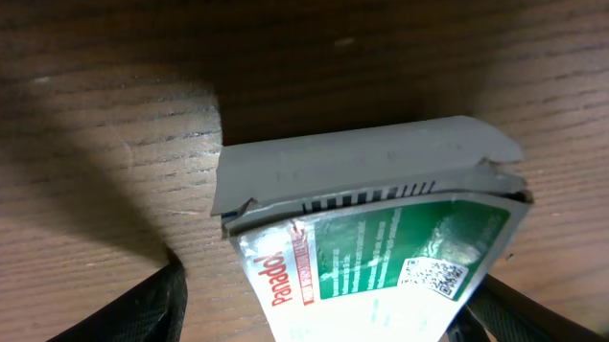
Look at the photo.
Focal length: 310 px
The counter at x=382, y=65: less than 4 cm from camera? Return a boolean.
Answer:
false
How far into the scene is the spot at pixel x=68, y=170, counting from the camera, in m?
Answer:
0.064 m or so.
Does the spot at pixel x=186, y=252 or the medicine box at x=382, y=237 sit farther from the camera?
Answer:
That's the spot at pixel x=186, y=252.
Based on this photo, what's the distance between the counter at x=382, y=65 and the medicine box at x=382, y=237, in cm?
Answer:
About 3.3 cm apart.
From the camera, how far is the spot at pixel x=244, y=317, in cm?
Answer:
Looks like 12.9 cm.
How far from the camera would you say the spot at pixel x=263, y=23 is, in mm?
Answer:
The depth is 51 mm.
